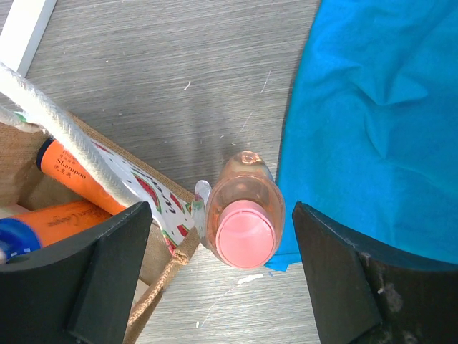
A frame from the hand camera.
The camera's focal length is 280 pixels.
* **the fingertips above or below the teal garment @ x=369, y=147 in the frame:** below
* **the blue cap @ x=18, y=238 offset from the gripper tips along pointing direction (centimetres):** 1.5
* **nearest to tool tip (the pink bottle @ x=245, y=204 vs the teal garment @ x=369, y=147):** pink bottle
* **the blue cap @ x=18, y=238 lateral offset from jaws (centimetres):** 15.2 to the left
